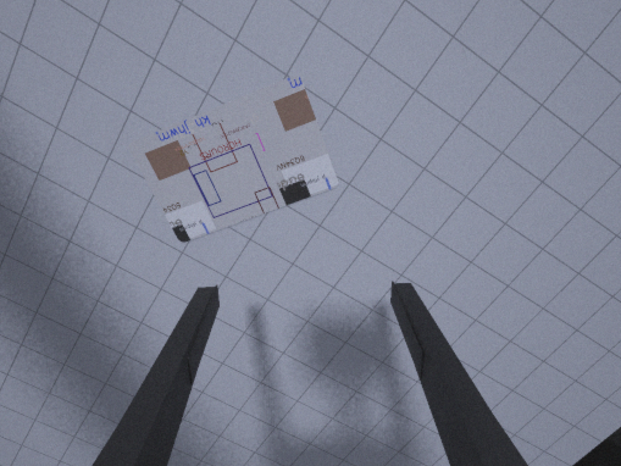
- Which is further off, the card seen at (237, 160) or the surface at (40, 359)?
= surface at (40, 359)
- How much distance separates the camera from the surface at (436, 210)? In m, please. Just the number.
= 0.20
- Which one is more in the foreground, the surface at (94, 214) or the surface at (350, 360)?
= surface at (94, 214)
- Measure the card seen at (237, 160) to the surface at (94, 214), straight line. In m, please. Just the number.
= 0.08
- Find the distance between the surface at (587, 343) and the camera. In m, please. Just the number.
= 0.23
